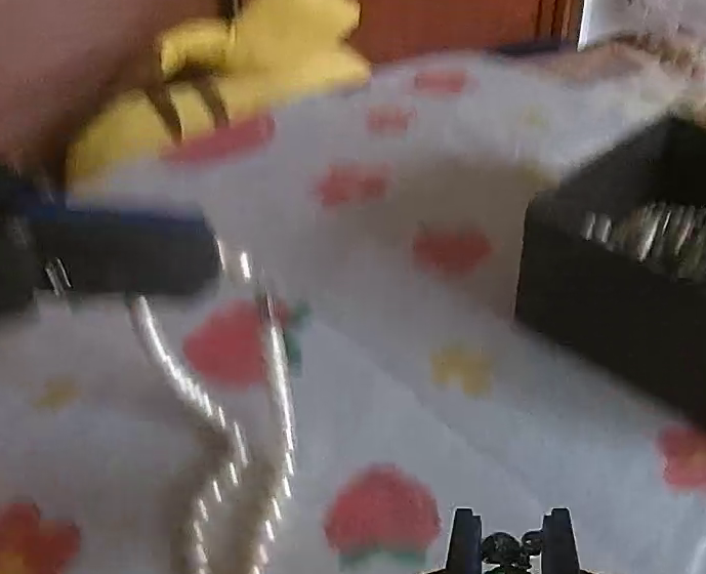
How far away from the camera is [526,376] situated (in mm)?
220

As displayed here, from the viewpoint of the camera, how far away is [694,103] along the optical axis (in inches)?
39.26

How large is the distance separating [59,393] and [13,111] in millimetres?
657

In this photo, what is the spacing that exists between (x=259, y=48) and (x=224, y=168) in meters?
0.373

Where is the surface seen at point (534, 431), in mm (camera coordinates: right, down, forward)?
(60, 48, 201)

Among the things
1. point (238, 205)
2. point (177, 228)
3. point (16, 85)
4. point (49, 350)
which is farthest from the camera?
point (16, 85)

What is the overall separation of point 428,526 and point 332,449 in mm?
43

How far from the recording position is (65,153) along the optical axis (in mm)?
809

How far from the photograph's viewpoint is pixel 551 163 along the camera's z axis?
13.34 inches

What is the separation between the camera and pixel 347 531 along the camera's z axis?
0.180 meters

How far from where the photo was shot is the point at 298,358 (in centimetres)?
23.9

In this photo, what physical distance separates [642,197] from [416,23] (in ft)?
2.929

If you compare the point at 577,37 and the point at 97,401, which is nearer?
the point at 97,401

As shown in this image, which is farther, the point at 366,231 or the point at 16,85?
the point at 16,85

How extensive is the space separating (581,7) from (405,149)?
2.171 metres

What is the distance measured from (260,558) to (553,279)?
0.439ft

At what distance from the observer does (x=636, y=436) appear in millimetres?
193

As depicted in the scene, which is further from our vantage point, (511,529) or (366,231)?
(366,231)

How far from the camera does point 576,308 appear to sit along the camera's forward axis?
8.26 inches

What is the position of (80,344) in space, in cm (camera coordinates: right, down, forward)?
(-12.1, 2.1, 25.9)

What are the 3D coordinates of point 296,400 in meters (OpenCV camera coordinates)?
(-0.021, 0.039, 0.223)

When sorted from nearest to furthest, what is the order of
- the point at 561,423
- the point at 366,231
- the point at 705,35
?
the point at 561,423
the point at 366,231
the point at 705,35

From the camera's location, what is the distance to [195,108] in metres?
0.663
